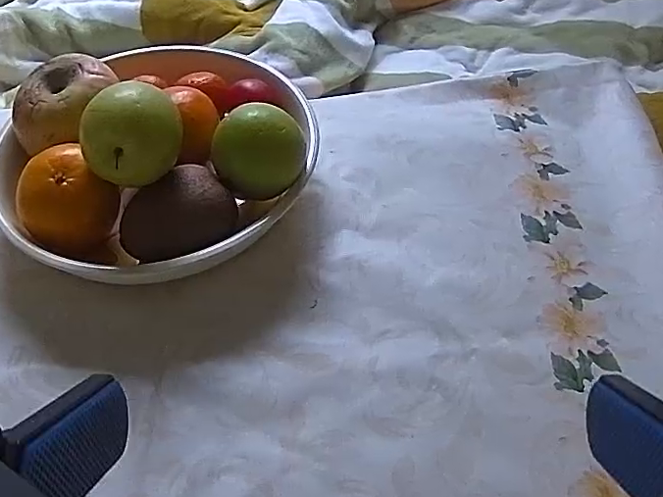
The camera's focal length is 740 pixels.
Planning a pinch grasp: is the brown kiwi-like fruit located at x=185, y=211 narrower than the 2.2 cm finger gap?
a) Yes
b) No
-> b
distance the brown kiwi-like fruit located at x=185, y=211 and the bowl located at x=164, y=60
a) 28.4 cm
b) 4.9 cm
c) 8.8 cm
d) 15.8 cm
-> d
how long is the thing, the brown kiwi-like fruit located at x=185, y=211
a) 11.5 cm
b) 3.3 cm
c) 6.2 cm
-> c
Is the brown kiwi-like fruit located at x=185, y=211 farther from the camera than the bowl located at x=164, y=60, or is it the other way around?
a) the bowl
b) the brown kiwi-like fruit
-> a
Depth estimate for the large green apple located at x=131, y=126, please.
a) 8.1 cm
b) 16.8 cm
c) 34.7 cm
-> c
